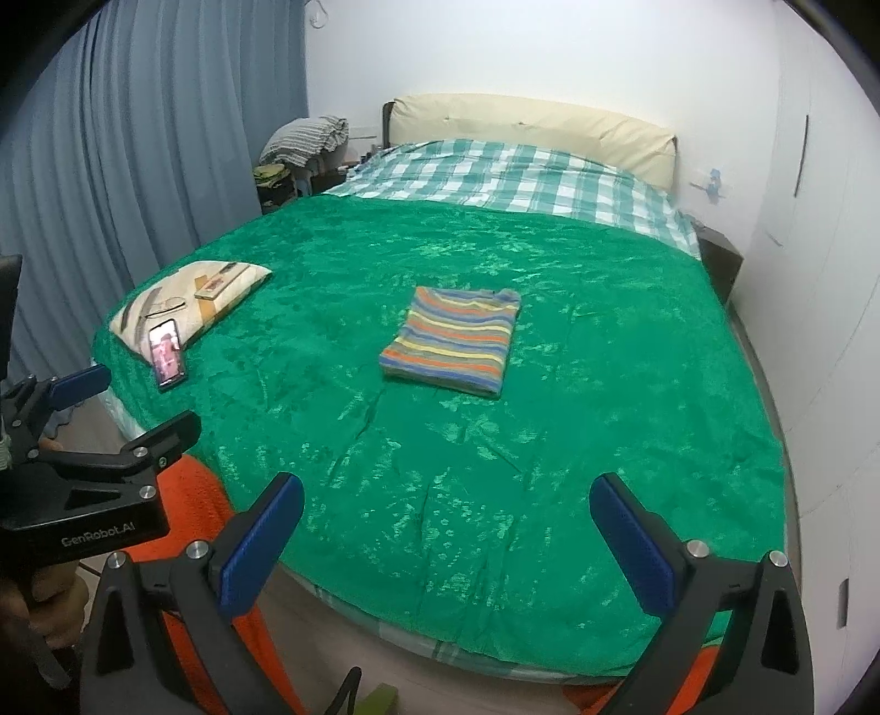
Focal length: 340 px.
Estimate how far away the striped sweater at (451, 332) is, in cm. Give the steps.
Real span: about 18.7 cm
Endpoints: (404, 322), (509, 345)
Span in the image = sqrt((509 - 404)^2 + (345 - 322)^2) = 107 px
Distance from the camera = focal length * real span / span in the image = 340 * 18.7 / 107 = 59.4 cm
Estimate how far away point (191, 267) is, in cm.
75.6
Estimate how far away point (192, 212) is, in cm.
141.9
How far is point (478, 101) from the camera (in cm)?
140.4
